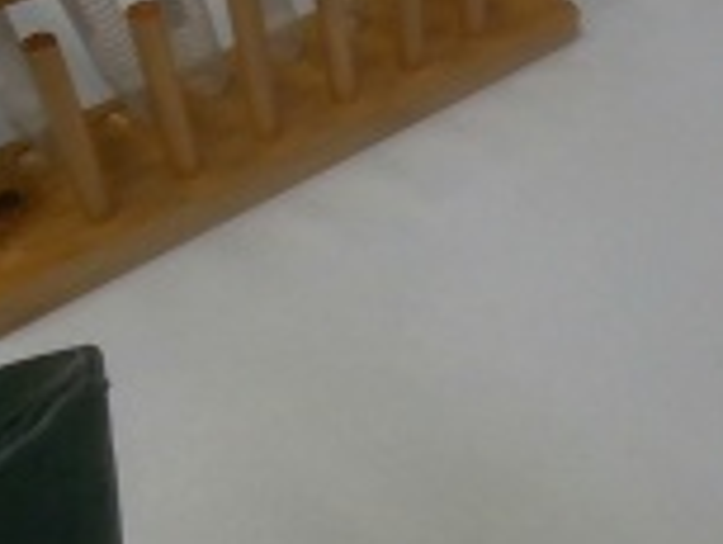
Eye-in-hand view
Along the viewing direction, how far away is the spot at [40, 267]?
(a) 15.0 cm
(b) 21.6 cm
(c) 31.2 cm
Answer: c
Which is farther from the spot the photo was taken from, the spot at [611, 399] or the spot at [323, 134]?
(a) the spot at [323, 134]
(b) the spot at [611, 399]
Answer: a
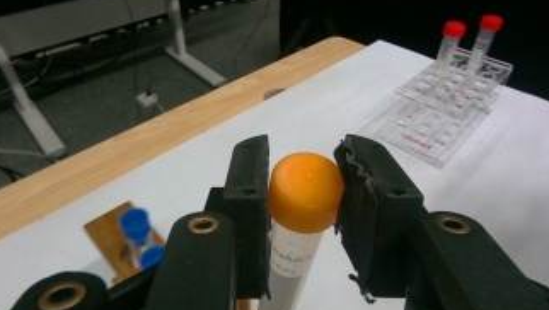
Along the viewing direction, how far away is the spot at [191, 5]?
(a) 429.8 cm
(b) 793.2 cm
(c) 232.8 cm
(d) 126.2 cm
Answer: c
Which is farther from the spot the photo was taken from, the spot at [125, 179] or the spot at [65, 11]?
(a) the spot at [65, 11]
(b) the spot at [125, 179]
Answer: a
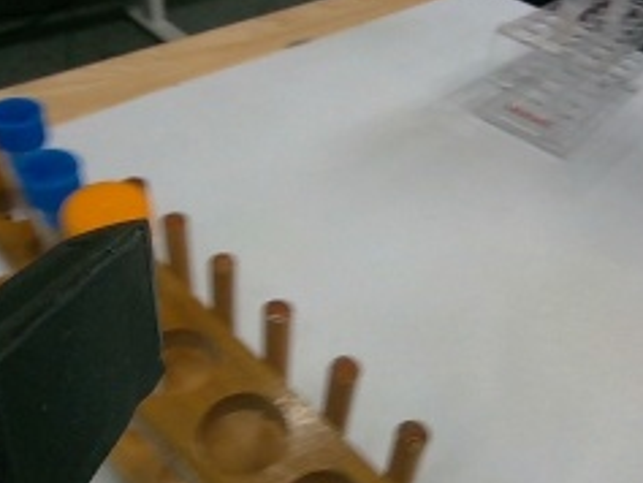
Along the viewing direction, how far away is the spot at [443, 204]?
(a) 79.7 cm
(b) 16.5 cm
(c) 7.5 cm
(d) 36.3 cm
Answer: d
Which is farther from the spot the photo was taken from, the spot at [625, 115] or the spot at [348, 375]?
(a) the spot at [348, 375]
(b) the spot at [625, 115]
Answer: b
